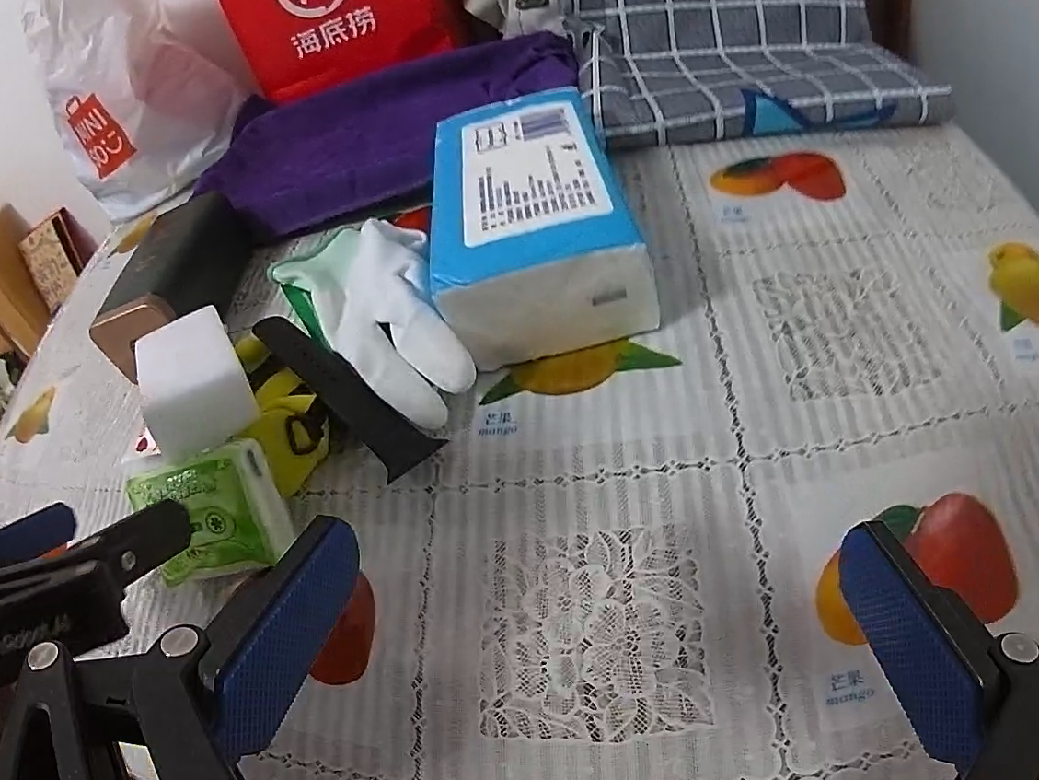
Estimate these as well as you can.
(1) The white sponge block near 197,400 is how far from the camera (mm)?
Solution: Estimated at 186 millimeters.
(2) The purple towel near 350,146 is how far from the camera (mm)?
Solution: Estimated at 442 millimeters.
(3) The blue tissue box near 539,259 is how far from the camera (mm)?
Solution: Estimated at 218 millimeters.
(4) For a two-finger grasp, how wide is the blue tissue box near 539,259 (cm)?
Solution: I'd estimate 8.5 centimeters.
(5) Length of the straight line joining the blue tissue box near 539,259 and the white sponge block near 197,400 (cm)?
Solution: Roughly 15.2 centimeters in a straight line.
